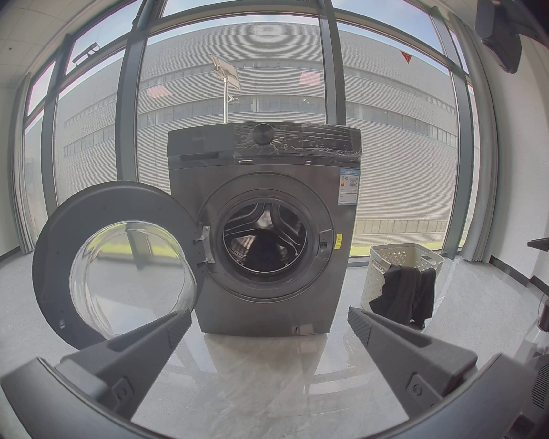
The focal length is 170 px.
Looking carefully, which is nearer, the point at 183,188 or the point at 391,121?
the point at 183,188

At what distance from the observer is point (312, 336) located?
0.665 m

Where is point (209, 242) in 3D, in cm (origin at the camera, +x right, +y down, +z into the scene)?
(-21.3, 7.5, 52.5)

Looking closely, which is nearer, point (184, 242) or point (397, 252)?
point (184, 242)

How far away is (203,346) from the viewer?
583 mm

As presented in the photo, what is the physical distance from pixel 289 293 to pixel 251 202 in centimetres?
36.1

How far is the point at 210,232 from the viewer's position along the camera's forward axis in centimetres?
51.7

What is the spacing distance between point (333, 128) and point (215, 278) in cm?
62.8

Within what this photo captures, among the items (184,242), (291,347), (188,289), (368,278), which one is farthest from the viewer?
(368,278)

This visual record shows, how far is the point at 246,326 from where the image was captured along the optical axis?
2.048ft

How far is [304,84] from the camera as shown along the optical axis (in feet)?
3.101

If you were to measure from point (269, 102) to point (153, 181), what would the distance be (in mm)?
998

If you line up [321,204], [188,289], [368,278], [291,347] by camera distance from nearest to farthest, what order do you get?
[188,289] < [321,204] < [291,347] < [368,278]

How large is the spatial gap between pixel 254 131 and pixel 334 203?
12.40 inches

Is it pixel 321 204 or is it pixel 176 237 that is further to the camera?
pixel 321 204

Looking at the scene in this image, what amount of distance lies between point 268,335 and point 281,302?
0.212 metres

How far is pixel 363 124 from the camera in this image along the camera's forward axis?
3.221ft

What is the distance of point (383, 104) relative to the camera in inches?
37.05

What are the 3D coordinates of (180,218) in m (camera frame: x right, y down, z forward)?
(-0.250, -0.003, 0.406)

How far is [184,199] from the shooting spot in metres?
0.477

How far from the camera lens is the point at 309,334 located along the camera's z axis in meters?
0.659

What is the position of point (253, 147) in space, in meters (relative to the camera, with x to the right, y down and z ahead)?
(-0.056, -0.198, 0.441)

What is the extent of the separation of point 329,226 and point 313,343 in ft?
1.769
